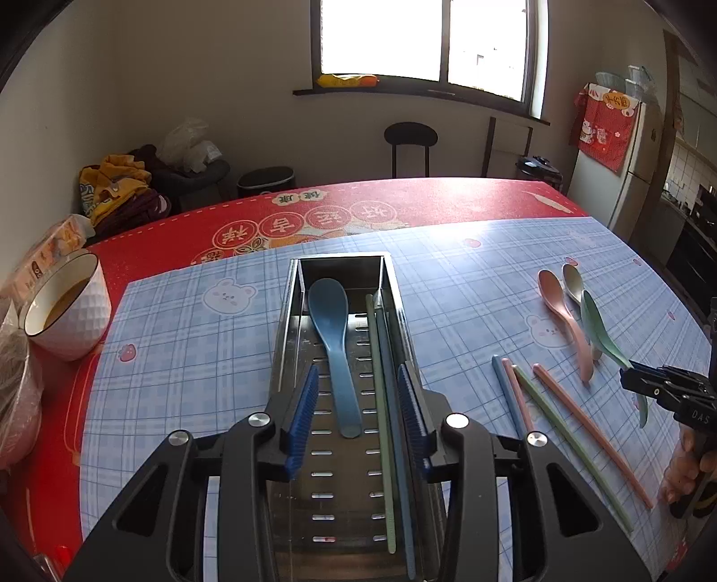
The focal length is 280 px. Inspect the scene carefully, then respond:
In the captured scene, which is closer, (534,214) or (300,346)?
(300,346)

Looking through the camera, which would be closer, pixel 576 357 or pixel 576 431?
pixel 576 431

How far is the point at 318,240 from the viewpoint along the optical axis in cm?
36.3

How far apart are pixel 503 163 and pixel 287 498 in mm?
1795

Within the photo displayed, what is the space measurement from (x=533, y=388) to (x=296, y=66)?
1252 millimetres

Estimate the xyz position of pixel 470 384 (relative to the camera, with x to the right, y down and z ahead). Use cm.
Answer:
(9.4, 7.2, 20.6)

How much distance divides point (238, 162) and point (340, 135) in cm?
45.8

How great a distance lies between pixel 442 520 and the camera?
0.102m

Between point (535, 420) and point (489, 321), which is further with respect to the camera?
point (489, 321)

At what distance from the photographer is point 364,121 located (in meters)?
1.042

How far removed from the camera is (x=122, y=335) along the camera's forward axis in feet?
0.764

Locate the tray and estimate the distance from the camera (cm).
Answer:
(287, 313), 21.0 cm

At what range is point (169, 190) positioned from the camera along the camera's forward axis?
0.688m

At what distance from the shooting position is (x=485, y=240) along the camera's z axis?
1.218 feet

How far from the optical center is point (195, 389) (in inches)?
7.81

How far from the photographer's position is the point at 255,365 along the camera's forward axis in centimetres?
22.0

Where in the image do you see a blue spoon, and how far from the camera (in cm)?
(334,344), 22.4 cm

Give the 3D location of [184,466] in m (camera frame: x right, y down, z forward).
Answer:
(-0.046, 0.045, 0.053)

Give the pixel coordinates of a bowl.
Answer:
[74, 308]

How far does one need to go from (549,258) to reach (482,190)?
0.254m
